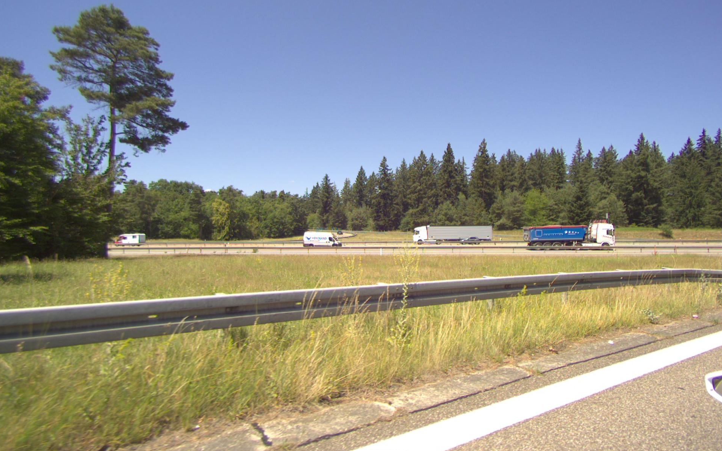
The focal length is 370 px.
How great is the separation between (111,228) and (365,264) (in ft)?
81.3

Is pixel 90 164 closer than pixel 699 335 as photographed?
No

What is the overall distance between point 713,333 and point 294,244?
5944 centimetres

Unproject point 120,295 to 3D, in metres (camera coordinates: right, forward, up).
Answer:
(-4.74, 7.35, -1.33)

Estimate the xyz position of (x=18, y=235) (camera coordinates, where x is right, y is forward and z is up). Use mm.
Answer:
(-16945, 18476, -505)

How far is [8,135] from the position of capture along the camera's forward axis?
1668 centimetres

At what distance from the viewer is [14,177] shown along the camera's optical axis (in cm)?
1599

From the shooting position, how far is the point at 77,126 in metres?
25.8

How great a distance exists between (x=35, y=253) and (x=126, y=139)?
11.8m

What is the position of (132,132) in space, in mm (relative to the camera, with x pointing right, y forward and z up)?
(-16900, 27663, 6631)

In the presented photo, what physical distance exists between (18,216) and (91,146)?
1154cm

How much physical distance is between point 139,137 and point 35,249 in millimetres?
14258

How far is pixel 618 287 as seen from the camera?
7.17m

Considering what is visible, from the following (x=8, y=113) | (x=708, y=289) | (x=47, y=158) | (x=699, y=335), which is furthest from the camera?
(x=47, y=158)

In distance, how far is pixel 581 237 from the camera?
55349 millimetres

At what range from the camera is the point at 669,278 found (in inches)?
322

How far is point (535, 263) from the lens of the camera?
17305 millimetres

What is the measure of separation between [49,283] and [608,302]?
11.7 m

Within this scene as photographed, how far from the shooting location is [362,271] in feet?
44.9

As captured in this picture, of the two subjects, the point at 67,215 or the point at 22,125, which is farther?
the point at 67,215

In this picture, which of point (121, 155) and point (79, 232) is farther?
point (121, 155)

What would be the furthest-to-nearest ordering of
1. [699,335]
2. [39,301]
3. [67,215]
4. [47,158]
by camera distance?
[67,215]
[47,158]
[39,301]
[699,335]

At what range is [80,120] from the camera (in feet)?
83.8
